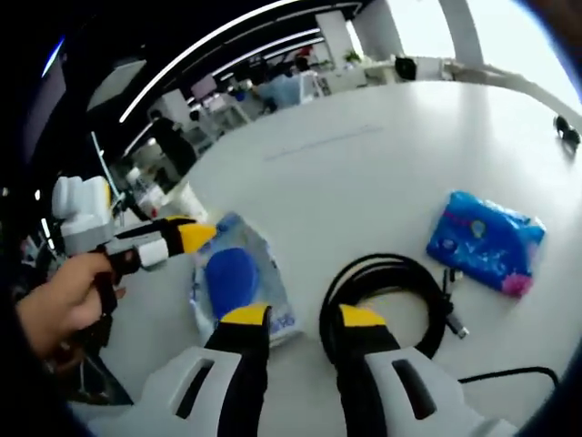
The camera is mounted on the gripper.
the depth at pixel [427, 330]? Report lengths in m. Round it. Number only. 0.11
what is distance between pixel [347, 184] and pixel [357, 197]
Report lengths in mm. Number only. 34
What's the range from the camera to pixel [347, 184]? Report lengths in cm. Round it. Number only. 27
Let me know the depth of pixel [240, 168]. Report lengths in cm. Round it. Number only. 47
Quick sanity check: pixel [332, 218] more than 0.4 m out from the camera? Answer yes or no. No
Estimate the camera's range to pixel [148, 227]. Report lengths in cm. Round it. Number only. 19
